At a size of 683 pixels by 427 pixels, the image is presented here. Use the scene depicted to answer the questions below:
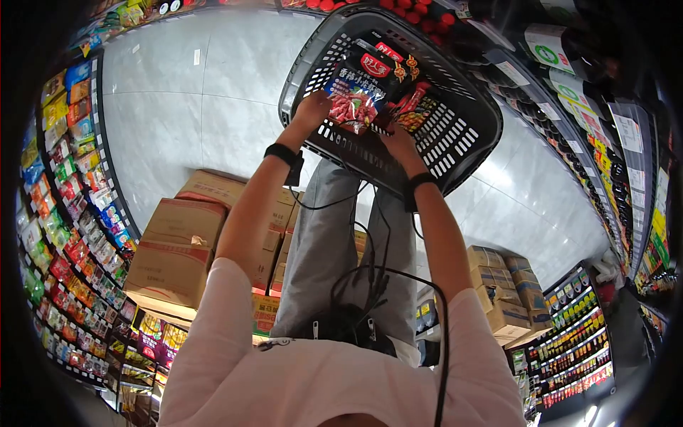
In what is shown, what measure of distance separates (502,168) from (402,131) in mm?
924

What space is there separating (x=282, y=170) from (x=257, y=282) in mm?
570

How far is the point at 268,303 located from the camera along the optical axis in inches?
28.51

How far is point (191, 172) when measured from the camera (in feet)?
3.377

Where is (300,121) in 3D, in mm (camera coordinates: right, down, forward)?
(-83, -160, 335)

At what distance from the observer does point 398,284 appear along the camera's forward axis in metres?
0.485

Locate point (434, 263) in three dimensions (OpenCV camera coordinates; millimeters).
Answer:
(128, 70, 312)

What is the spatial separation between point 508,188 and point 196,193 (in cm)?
174.7

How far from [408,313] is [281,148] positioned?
0.427m

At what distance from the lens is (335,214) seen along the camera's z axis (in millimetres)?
596

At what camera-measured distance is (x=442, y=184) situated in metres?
0.597

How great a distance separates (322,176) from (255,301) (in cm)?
52.1

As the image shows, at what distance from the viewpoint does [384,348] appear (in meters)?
0.328

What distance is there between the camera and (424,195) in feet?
1.189

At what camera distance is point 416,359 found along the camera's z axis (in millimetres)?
394

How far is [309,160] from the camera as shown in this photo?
41.45 inches

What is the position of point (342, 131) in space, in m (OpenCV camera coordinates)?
(-0.024, -0.258, 0.620)

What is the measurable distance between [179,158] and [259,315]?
3.298 feet
